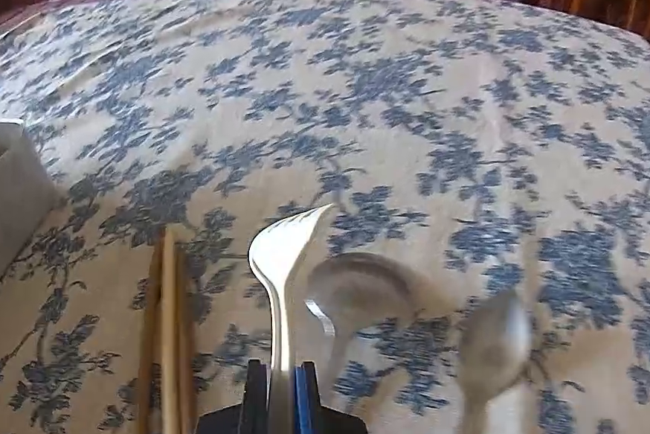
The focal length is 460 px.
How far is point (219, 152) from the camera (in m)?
0.279
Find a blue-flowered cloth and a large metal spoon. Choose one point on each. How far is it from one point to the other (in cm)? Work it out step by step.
Blue-flowered cloth: pixel (495, 146), depth ~ 25.9 cm
Large metal spoon: pixel (355, 290), depth ~ 19.8 cm
Difference across the image ~ 13.3 cm
Depth difference = 25.9 - 19.8 = 6.1 cm
Total distance = sqrt(difference across the image**2 + depth difference**2) = sqrt(13.3**2 + 6.1**2) = 14.6 cm
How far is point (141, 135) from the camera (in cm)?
30.6
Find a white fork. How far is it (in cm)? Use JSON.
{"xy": [276, 250], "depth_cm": 15.4}
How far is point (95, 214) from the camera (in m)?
0.254
